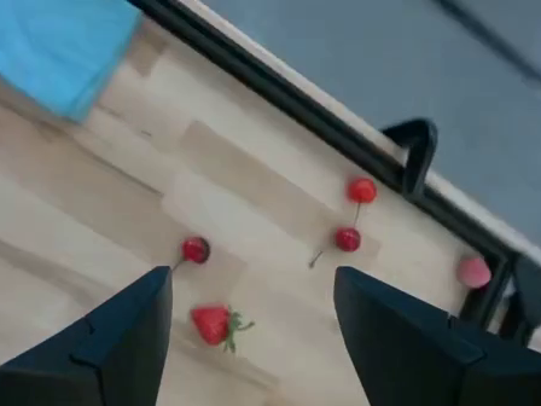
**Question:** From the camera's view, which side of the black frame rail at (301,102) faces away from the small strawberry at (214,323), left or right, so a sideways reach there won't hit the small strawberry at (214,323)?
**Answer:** Right

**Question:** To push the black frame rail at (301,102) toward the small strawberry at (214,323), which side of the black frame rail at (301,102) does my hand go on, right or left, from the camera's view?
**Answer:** Right

